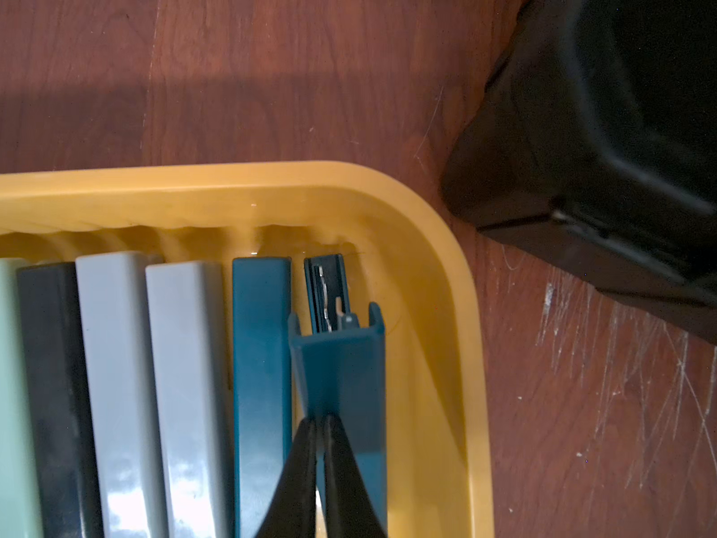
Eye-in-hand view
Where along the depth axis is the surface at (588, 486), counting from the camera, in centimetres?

18.6

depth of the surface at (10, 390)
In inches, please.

4.7

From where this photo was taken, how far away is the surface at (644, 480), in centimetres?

19.0

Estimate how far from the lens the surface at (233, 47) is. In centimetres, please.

16.5

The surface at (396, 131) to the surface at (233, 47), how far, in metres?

0.105

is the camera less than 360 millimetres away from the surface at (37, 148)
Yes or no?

yes

